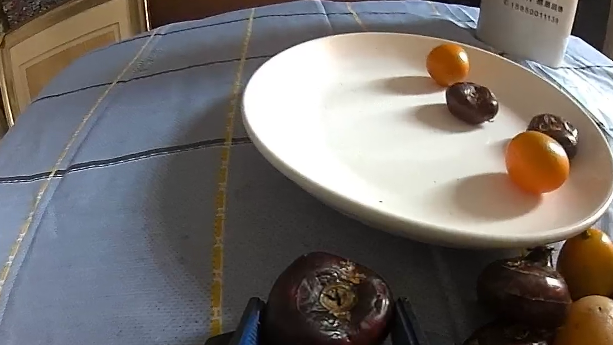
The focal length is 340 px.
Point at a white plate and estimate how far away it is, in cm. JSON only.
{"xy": [349, 115], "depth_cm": 23.3}
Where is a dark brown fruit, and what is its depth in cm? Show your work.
Pixel: (327, 314)
Edge pixels: (268, 300), (387, 333)
Span in the image = sqrt((387 - 268)^2 + (333 - 300)^2) = 123 px
Physical span ≈ 4.0 cm
Depth = focal length * physical span / span in the image = 340 * 4.0 / 123 = 11.1 cm
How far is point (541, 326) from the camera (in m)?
0.11
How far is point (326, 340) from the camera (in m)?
0.10
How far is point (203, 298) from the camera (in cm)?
14.8
